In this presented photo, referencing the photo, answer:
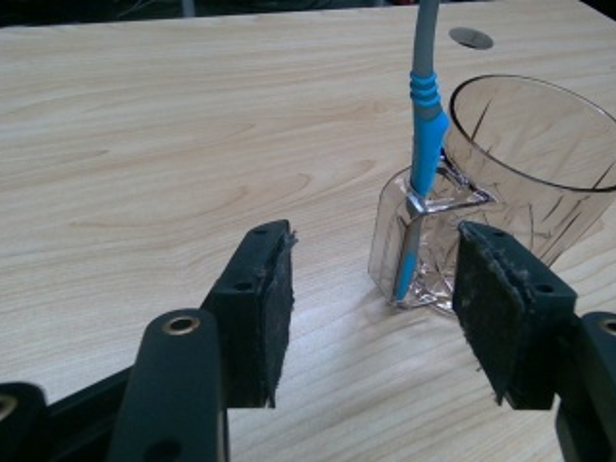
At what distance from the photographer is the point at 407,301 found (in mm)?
218

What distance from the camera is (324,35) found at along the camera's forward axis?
412 mm

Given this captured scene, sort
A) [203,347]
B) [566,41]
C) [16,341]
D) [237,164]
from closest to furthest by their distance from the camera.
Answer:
1. [203,347]
2. [16,341]
3. [237,164]
4. [566,41]

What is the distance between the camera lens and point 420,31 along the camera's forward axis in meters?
0.12

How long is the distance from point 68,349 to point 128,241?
6.3cm

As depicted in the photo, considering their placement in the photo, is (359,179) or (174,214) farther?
(359,179)

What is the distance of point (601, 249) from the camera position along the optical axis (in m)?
0.26

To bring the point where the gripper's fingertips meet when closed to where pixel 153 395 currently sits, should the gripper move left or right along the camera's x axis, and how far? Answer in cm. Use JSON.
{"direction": "left", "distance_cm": 3.7}

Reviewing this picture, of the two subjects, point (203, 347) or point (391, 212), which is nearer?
point (203, 347)

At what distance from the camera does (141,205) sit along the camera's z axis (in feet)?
0.82

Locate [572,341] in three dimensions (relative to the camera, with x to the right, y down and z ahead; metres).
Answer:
(0.045, 0.019, 0.068)

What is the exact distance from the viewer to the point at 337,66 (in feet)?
1.23

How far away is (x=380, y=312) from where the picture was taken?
217mm

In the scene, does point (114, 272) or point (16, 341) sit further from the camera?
point (114, 272)

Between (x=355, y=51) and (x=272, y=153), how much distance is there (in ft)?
0.57

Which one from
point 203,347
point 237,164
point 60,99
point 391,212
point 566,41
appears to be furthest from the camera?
point 566,41

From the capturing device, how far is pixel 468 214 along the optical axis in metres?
0.16

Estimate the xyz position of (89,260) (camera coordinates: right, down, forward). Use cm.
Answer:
(-11.2, 1.5, 22.3)

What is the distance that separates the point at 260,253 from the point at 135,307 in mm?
144

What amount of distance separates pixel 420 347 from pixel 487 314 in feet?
0.43

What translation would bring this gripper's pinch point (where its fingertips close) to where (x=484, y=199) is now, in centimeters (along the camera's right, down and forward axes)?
(5.1, -2.0, 4.4)

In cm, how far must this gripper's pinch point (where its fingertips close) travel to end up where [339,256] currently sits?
12.6

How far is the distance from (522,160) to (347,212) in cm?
10.4

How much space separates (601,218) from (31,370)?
13.52 inches

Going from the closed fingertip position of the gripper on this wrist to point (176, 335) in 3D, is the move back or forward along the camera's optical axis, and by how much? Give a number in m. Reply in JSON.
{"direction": "back", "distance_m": 0.045}

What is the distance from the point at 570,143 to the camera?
191mm

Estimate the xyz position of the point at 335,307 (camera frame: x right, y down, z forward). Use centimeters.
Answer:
(1.5, 4.0, 21.7)
